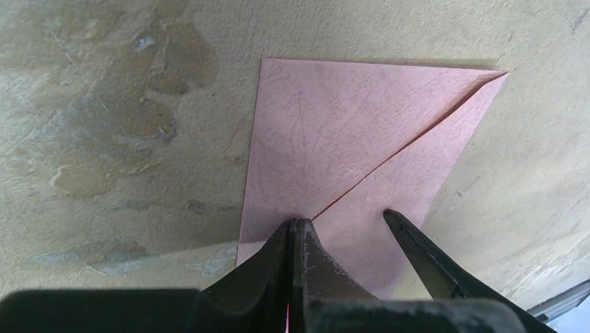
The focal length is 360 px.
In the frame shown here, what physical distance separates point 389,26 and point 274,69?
0.04 meters

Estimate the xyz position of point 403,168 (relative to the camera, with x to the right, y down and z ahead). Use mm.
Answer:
(50, 1, 162)

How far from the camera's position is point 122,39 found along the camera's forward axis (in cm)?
8.5

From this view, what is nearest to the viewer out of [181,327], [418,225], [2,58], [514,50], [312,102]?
[181,327]

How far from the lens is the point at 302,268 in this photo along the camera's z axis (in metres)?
0.10

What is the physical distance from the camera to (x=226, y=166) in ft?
0.39

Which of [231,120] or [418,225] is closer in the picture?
[231,120]

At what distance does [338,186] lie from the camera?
0.15 metres

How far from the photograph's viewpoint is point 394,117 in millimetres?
139

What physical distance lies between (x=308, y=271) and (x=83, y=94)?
0.07m

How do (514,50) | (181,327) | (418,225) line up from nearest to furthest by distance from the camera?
(181,327) < (514,50) < (418,225)

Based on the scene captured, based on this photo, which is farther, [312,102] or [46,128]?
[312,102]

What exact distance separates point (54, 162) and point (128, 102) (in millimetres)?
25

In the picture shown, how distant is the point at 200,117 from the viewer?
0.343 feet

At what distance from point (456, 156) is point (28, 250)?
0.18 metres

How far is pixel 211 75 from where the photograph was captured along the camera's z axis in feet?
0.32

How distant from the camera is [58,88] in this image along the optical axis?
0.09 meters

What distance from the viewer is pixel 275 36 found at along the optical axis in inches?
3.93

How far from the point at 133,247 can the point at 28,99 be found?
0.187ft

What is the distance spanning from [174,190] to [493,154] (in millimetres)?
169

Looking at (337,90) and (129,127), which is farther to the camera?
(337,90)

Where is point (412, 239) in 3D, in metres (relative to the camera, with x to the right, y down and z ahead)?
(0.053, 0.033, 0.157)

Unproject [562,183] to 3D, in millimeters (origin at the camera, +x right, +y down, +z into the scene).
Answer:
(214, 14, 271)
